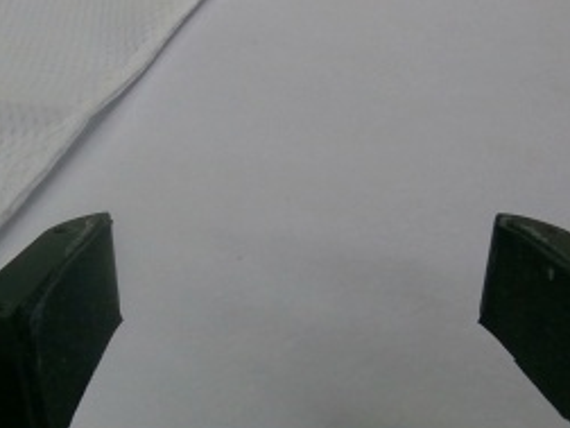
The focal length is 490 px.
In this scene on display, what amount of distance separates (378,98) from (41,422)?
21.3 cm

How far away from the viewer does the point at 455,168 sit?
0.206 meters

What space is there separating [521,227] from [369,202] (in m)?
0.105

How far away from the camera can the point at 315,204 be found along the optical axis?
19.6cm

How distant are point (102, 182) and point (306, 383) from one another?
0.125 metres

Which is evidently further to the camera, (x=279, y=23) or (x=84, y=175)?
(x=279, y=23)

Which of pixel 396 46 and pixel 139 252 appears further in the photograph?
pixel 396 46

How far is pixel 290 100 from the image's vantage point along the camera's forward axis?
24.6cm

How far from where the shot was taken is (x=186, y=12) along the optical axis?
319mm

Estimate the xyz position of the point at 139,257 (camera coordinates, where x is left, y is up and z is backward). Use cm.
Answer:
(5.4, -1.6, -18.0)

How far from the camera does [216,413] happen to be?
0.456 ft

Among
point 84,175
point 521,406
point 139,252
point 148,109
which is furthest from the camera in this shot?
point 148,109

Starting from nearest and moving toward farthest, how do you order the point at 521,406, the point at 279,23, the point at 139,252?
the point at 521,406 < the point at 139,252 < the point at 279,23

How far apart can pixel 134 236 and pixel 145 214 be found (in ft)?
0.040

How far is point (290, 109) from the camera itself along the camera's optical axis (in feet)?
0.790

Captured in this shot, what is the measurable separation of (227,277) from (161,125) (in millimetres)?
100

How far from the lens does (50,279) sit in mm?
73

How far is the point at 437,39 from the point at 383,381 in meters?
0.210

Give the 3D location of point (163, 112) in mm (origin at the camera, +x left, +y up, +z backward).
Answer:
(61, 51, -245)

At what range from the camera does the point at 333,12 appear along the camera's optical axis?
0.312 metres

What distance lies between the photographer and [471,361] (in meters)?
0.147

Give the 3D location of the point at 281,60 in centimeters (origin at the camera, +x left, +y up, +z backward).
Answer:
(0.2, 8.5, -27.4)

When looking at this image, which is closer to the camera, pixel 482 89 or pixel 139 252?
pixel 139 252
